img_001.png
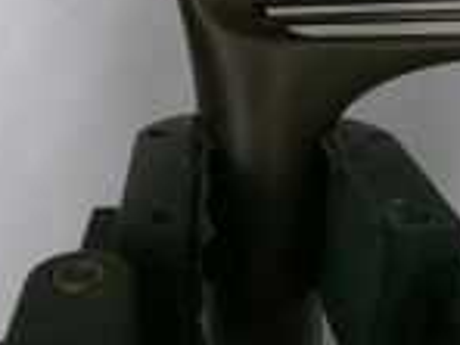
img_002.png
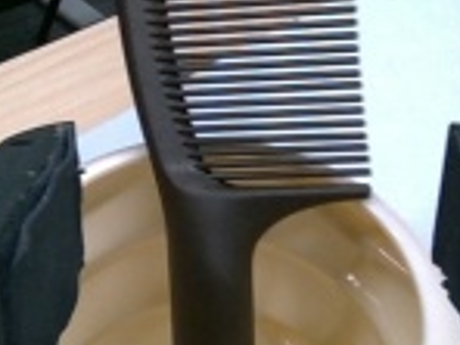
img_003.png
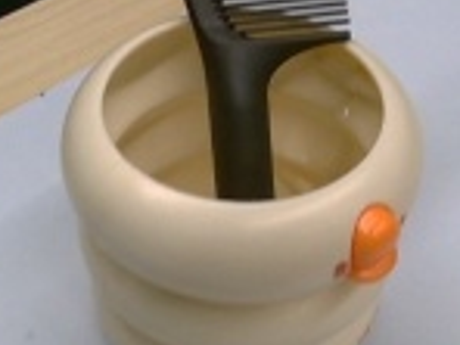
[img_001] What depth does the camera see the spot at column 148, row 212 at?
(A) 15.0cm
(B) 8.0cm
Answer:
(B)
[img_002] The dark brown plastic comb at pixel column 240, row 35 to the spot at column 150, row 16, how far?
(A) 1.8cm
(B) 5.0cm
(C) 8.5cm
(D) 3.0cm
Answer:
(A)
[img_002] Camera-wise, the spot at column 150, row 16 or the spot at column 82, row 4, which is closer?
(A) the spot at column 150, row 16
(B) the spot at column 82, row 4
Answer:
(A)
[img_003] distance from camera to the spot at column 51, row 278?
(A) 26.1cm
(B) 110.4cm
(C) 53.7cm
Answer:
(A)
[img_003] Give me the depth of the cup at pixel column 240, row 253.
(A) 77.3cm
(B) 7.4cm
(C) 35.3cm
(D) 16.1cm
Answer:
(D)
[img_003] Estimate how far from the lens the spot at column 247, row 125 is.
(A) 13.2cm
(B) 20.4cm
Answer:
(B)
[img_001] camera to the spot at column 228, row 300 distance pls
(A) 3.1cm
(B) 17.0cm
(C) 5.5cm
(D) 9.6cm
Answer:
(D)
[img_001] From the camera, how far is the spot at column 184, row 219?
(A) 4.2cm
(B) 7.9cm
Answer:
(B)
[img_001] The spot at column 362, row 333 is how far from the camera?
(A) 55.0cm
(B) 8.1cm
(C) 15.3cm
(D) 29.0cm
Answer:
(B)
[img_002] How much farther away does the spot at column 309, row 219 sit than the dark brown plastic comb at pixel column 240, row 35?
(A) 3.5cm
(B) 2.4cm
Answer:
(A)
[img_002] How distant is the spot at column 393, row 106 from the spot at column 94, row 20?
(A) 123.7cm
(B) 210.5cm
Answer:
(A)
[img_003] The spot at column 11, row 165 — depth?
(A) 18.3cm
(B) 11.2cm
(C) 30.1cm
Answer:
(C)
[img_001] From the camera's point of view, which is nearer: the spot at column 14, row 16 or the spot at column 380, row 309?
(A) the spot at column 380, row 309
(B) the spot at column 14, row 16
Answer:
(A)
